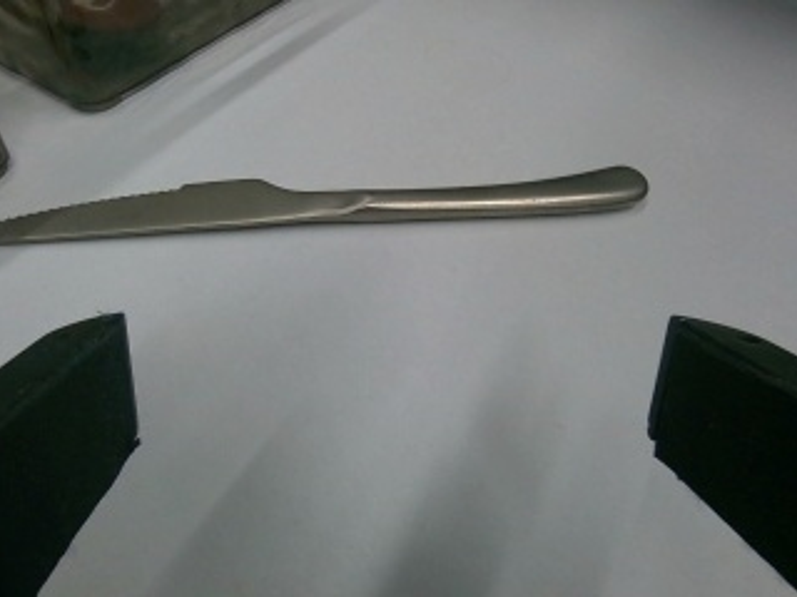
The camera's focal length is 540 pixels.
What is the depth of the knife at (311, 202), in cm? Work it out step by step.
Physical size ≈ 21.8 cm
Edge pixels: (2, 219), (646, 184)
Size in pixels = √((646 - 2)² + (219 - 184)²) = 645 px
Depth = focal length × physical size / size in pixels = 540 × 21.8 / 645 = 18.3 cm
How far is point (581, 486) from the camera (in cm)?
13.3
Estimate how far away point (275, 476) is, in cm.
12.8
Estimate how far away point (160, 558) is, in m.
0.115
